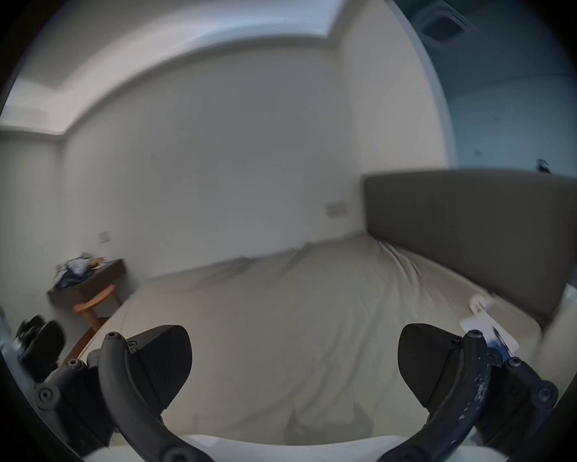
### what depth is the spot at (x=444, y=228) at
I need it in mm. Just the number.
673

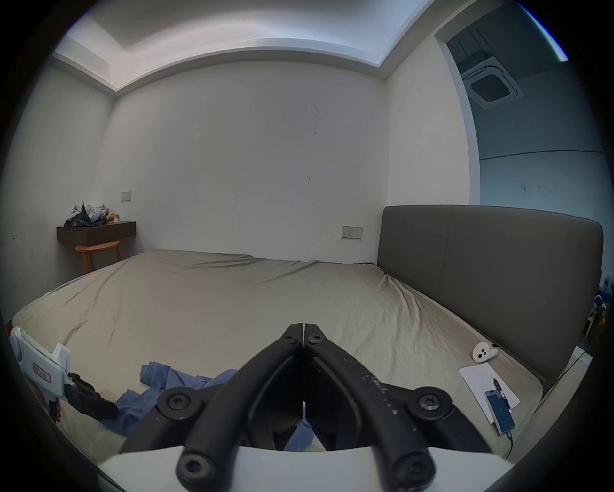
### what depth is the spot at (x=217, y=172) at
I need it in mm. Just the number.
1250

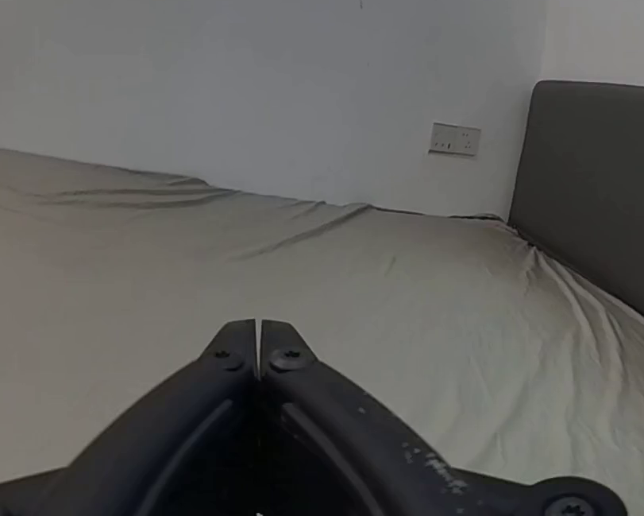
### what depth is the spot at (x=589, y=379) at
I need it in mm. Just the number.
679

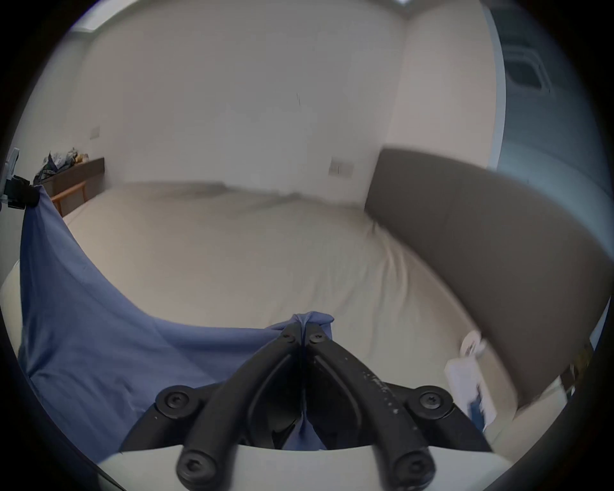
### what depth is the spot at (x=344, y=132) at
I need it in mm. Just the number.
1072

